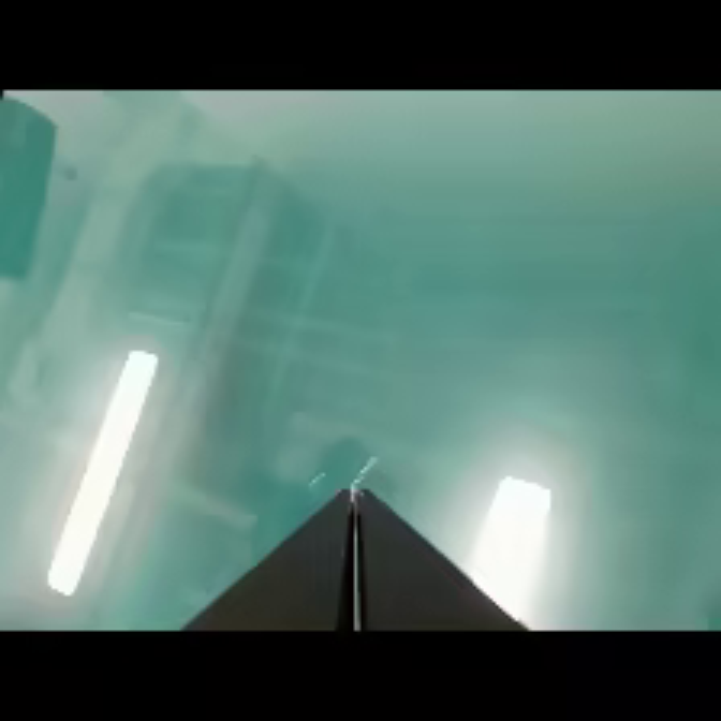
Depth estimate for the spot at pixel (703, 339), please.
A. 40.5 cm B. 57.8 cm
A

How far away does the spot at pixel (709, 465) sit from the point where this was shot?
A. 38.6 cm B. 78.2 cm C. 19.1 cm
A

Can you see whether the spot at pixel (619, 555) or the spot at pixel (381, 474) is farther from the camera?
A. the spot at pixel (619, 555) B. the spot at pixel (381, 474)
B

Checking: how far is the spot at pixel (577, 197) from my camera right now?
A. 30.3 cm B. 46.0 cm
B

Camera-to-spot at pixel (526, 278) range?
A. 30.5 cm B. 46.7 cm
B

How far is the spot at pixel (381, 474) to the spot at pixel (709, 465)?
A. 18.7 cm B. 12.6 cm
A

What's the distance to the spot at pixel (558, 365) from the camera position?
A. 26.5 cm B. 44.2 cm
B

